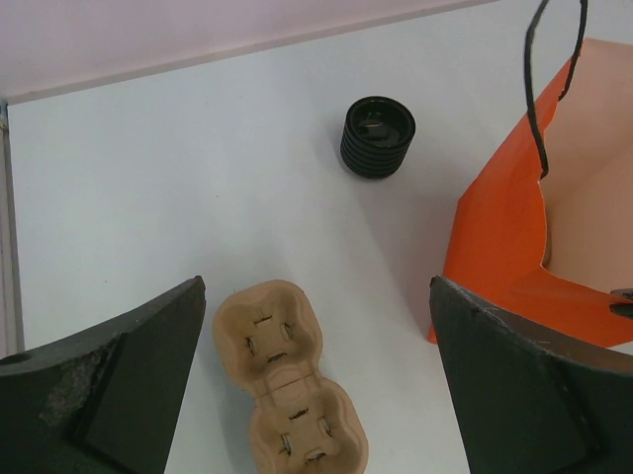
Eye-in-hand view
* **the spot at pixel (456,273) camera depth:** 42.4 centimeters.
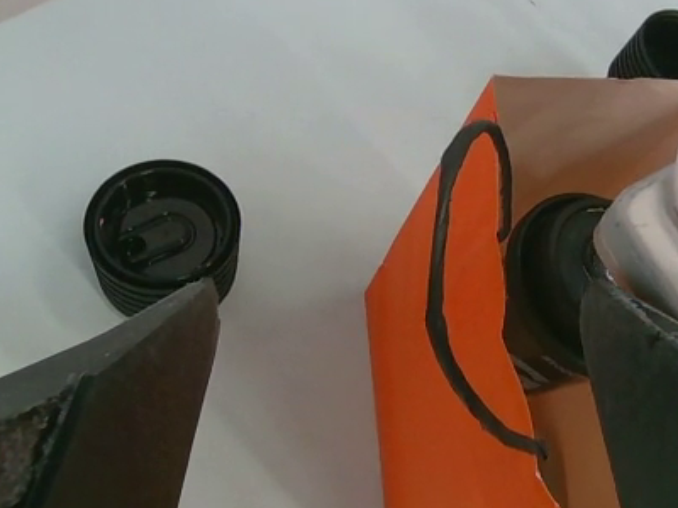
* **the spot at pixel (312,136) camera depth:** 54.2 centimeters.
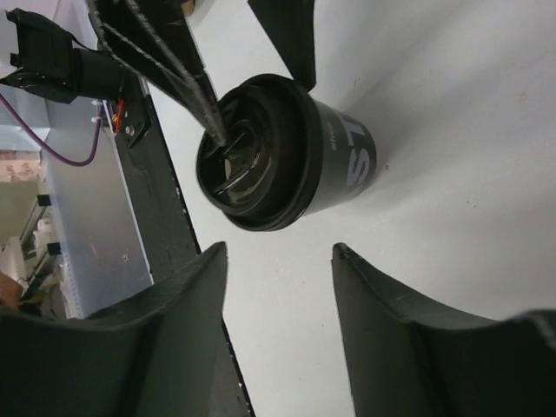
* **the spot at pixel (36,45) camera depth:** 38.3 centimeters.
